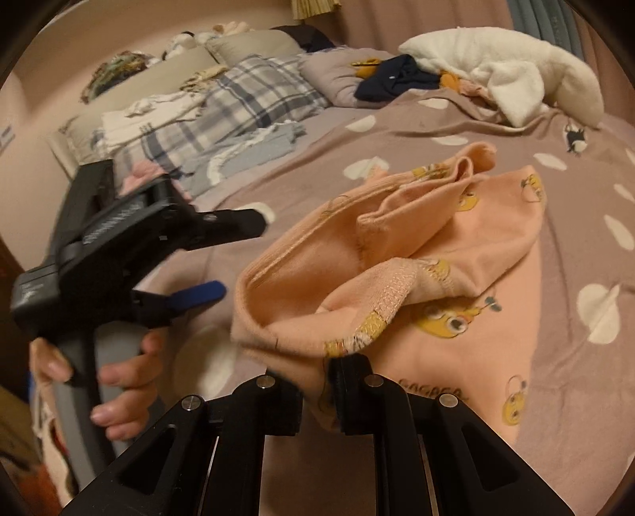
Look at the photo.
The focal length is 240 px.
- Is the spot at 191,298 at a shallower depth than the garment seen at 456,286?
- no
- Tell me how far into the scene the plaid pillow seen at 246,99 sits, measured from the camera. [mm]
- 507 mm
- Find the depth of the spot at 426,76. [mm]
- 427 mm
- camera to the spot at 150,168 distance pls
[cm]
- 42.5 cm
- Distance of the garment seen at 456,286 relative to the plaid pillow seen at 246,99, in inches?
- 26.1 in
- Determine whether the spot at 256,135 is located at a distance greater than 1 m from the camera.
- no
